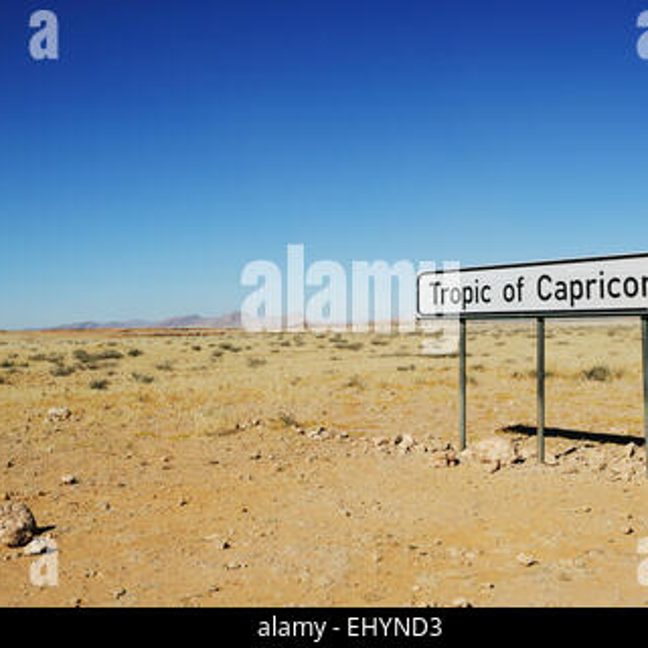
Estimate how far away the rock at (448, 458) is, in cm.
765.6
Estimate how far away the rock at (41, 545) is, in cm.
500.8
